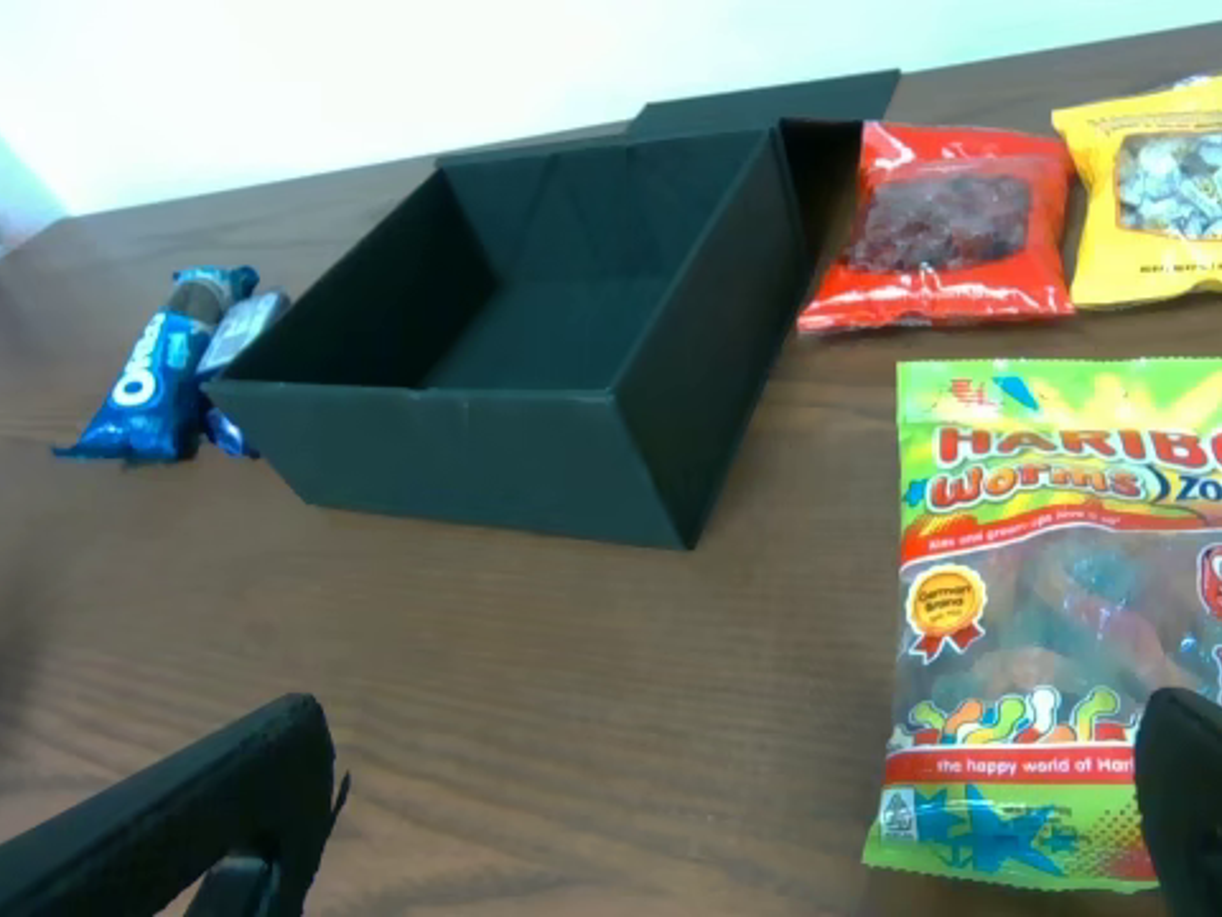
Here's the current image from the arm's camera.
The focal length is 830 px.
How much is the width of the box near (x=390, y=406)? 206 mm.
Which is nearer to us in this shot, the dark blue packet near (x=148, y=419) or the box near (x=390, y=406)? The box.
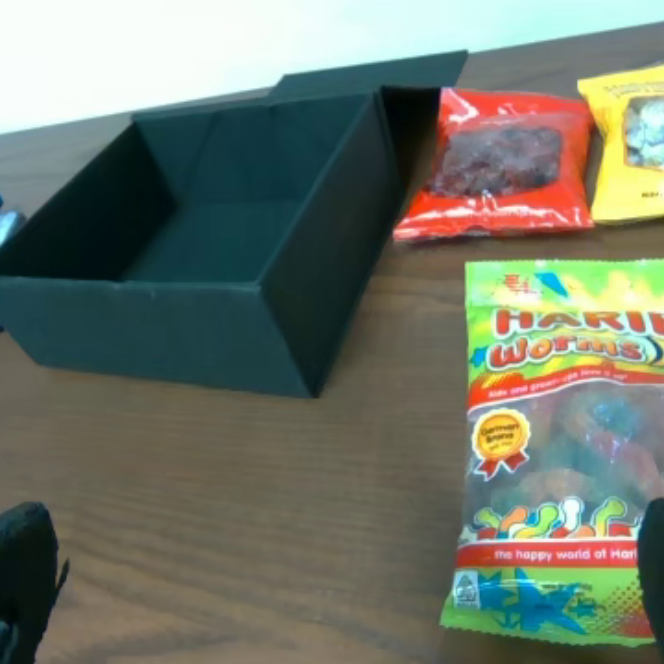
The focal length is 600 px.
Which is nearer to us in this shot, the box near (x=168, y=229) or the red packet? The red packet.
